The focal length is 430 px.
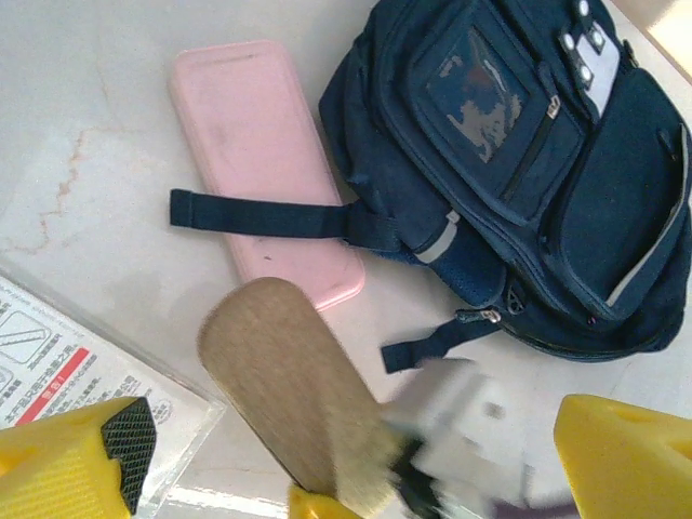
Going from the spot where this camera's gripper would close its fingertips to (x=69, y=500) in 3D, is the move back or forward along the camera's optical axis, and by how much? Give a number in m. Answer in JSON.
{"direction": "back", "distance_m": 0.024}

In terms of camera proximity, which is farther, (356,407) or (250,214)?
(250,214)

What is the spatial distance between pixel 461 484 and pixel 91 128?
0.301 metres

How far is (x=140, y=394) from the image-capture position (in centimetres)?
27.9

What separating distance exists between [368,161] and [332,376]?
153mm

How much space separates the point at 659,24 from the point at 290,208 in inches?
23.71

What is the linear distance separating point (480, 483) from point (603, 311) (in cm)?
29.6

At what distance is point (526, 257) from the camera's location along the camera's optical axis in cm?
36.1

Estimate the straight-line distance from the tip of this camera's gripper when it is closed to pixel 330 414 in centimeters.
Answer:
12.6

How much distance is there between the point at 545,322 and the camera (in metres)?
0.393

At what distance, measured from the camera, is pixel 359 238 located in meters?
0.294

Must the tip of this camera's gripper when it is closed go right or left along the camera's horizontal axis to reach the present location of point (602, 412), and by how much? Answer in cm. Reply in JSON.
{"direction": "right", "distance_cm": 4.6}

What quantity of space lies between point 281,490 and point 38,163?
0.285 m

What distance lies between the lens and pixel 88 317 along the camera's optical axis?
27.5 centimetres

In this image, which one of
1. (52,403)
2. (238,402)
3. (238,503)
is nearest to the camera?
(238,402)

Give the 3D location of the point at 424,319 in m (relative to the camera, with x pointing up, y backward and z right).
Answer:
(-0.056, -0.390, 0.071)

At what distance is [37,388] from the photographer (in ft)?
0.834

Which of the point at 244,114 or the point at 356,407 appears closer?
the point at 356,407

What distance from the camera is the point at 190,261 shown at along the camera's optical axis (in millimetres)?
305

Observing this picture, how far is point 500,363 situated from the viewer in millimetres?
428

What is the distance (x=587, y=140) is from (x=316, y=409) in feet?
1.105

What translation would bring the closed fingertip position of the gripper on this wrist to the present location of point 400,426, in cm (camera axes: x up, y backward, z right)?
(-2.7, -6.3, 1.8)

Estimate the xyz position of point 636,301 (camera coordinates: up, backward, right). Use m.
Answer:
(-0.042, -0.415, 0.285)

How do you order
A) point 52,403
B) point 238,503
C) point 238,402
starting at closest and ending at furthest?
point 238,402
point 52,403
point 238,503

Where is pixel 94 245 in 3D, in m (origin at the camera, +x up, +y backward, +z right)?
(0.009, -0.279, -0.167)

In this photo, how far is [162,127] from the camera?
30.1 centimetres
